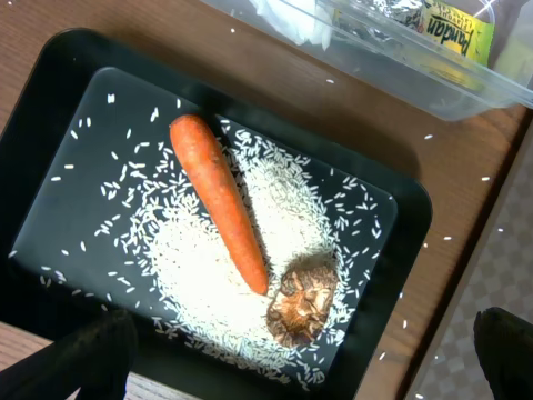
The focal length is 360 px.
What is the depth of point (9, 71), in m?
0.26
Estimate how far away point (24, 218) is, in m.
0.25
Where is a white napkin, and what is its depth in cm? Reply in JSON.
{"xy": [293, 22], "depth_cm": 24.4}
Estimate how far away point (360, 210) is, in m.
0.28
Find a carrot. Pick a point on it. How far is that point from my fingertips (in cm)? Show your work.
Where the fingertips would meet: pixel (302, 328), depth ≈ 9.5 cm
Carrot: pixel (194, 143), depth ≈ 23.8 cm
Ahead = object depth - fingertip depth = 23.8 - 9.5 = 14.3 cm
Right of the fingertips ≈ -7.3 cm
Down from the fingertips ≈ -7.1 cm
Distance = √(ahead² + right² + down²) = √(14.3² + (-7.3)² + (-7.1)²) = 17.6 cm
